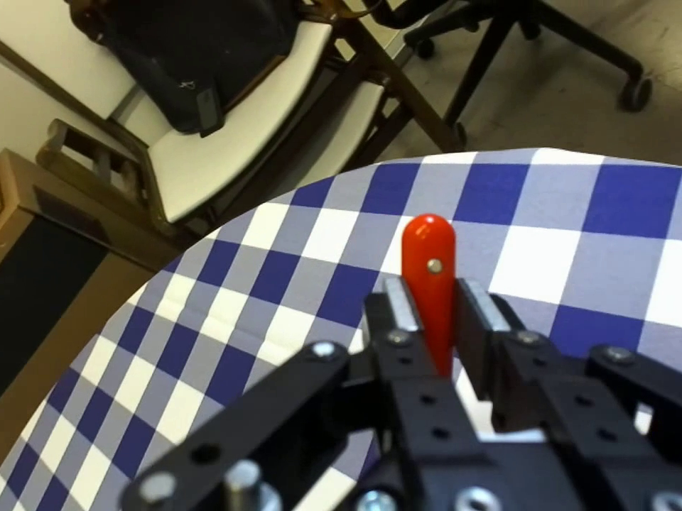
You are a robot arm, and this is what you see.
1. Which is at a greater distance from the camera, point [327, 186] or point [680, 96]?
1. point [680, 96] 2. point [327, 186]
1
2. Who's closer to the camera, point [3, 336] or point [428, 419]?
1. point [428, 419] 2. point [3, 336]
1
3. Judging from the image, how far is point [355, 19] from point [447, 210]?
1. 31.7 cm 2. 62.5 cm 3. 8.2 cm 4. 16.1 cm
2
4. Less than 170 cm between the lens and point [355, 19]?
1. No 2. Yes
2
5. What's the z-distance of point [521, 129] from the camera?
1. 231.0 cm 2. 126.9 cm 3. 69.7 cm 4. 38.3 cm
2
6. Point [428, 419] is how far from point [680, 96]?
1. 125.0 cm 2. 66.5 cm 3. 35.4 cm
1
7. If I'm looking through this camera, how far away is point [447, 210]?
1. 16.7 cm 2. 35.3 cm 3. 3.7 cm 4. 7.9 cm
2
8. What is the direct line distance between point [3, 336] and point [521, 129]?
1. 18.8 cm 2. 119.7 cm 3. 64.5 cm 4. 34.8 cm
2
